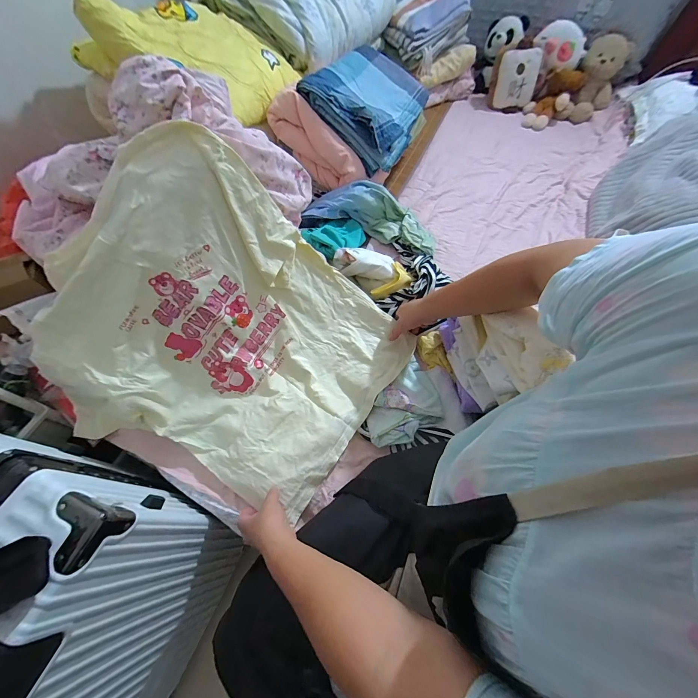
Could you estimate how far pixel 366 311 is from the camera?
2.189ft

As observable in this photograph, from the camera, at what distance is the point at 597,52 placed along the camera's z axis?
44.81 inches

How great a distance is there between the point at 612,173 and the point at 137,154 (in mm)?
1231

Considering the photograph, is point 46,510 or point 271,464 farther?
point 271,464

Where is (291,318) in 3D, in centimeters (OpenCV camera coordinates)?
(-12.1, -6.4, 62.4)

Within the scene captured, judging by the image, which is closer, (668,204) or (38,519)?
(38,519)

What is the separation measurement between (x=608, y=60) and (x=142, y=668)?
87.63 inches

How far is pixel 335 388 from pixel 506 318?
0.340 meters

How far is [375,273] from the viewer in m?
0.693

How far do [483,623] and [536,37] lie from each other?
5.860 feet

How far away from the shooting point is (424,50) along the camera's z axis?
1.069m

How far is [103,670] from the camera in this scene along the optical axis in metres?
0.397

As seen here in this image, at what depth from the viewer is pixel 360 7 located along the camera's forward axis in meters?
0.907

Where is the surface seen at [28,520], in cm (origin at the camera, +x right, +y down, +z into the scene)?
(-32.9, 17.6, 30.6)

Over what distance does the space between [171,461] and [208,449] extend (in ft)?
0.266

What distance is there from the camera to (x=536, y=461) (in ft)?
0.761

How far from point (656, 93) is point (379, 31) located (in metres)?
0.976

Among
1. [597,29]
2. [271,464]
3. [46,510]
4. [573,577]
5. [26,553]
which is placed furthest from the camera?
[597,29]

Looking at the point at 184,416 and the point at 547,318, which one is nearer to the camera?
the point at 547,318

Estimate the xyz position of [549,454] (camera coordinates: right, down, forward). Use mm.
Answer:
(152, 80, 225)

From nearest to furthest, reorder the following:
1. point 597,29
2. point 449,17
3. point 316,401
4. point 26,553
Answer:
point 26,553, point 316,401, point 449,17, point 597,29

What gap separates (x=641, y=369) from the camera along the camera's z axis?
19.2 cm

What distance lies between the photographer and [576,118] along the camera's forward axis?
3.992 ft
